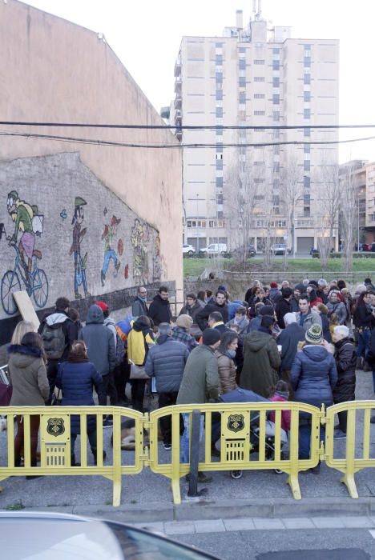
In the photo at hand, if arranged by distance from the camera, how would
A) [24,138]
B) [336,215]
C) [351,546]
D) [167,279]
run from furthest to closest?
[336,215] > [167,279] > [24,138] > [351,546]

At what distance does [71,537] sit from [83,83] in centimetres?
1397

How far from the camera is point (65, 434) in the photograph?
6090 millimetres

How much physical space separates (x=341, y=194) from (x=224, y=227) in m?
13.3

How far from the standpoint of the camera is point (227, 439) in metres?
6.18

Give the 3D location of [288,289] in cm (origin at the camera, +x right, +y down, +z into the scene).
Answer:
(218, 20, 1218)

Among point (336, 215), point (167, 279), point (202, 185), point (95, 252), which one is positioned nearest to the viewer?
point (95, 252)

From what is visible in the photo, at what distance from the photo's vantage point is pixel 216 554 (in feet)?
16.8

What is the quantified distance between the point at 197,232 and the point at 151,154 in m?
46.8

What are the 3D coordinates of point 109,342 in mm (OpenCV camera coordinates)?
(-1093, 869, 7859)

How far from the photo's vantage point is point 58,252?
1309cm

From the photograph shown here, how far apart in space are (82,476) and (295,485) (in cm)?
247

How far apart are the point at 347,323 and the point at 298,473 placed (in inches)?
274

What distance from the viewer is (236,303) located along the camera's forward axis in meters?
11.3

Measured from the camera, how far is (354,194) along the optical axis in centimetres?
5362

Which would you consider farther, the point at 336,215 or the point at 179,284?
the point at 336,215

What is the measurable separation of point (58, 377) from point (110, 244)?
10.7 meters

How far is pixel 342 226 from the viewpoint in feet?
185

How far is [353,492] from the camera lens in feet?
19.9

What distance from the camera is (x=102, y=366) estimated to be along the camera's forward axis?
7840 mm

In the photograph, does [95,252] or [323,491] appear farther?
[95,252]

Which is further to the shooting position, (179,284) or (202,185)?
(202,185)

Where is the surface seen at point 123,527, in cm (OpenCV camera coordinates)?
(-33, 127, 288)
